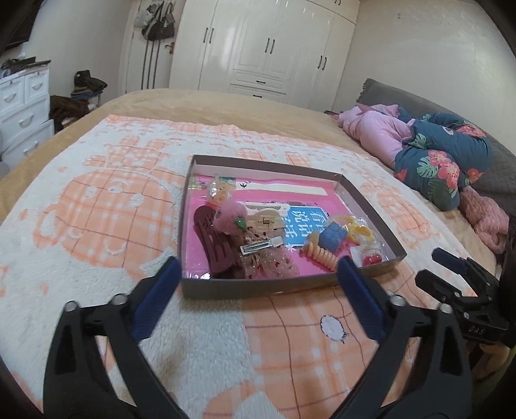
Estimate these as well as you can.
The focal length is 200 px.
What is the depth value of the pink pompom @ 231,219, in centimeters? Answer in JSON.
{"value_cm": 19.4}
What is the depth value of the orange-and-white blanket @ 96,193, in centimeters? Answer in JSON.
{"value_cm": 22.4}
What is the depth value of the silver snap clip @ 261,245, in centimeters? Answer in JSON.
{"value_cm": 20.1}
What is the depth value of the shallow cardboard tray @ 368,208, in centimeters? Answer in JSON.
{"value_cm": 31.8}
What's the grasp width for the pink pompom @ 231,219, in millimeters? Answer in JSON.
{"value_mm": 32}
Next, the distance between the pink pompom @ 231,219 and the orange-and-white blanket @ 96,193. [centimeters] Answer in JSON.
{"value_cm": 21.9}
